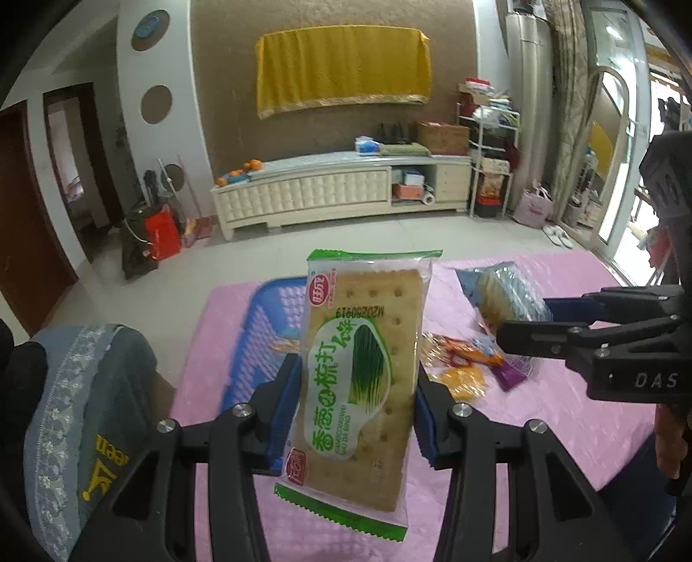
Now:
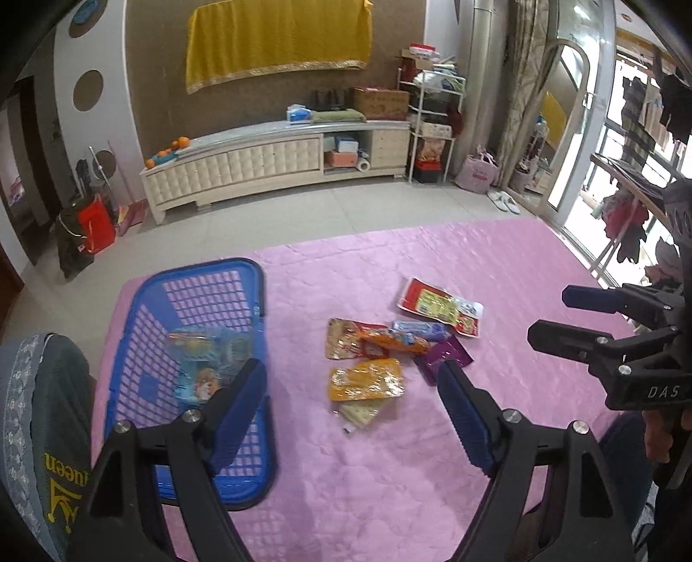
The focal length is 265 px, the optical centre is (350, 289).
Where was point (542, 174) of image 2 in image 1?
[592, 207]
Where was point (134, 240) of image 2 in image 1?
[200, 253]
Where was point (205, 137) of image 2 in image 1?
[277, 161]
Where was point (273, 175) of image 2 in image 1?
[344, 203]
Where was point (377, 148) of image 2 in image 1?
[441, 183]
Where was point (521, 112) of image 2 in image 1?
[571, 145]
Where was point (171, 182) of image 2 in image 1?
[242, 202]
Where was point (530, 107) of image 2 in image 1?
[580, 139]
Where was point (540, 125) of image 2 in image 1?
[589, 157]
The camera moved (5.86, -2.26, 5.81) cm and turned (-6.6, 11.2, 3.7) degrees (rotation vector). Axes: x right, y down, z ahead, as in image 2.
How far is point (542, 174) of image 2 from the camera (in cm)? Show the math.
Match in image 1: (592, 207)
Lens distortion: too large to triangulate
Depth: about 182.3 cm
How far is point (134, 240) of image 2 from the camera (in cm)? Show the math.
Match in image 1: (200, 253)
Lens distortion: too large to triangulate
Depth: about 107.9 cm
